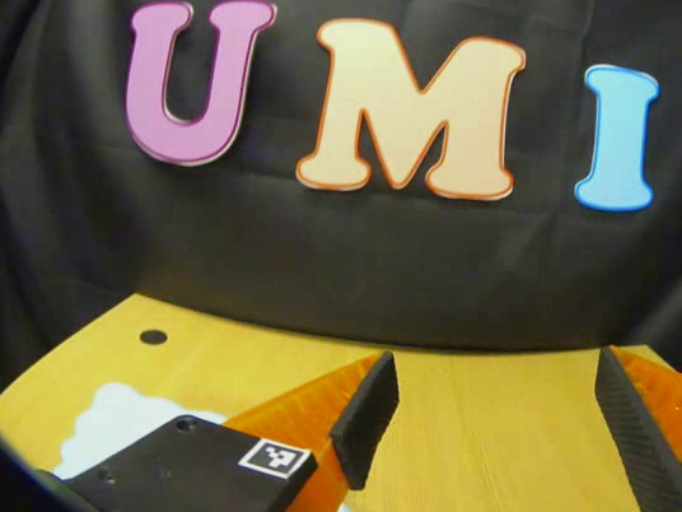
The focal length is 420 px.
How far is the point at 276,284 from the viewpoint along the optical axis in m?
0.717

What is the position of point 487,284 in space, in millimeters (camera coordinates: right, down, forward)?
(245, 59, 661)

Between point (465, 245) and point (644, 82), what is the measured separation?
1.509 feet

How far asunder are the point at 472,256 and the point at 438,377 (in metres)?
0.234

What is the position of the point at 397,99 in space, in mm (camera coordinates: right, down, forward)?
(73, -259, 560)

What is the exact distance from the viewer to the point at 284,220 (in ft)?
2.178

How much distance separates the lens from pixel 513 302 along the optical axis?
0.670 meters

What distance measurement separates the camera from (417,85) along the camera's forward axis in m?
0.554

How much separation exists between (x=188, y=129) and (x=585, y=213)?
68.9cm

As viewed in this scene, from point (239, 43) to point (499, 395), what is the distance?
0.727m

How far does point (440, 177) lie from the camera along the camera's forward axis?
60.0 centimetres

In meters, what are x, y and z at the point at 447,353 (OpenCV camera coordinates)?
(0.175, 0.199, 0.693)

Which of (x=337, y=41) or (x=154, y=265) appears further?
(x=154, y=265)

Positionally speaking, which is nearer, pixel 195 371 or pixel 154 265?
pixel 195 371

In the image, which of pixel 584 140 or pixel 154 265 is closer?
pixel 584 140

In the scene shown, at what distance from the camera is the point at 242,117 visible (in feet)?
1.991

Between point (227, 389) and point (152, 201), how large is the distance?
38.0 cm

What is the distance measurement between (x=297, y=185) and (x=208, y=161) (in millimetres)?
164

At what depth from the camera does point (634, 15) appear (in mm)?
460

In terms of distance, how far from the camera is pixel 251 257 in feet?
2.309

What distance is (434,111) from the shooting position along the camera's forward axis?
55.9 cm
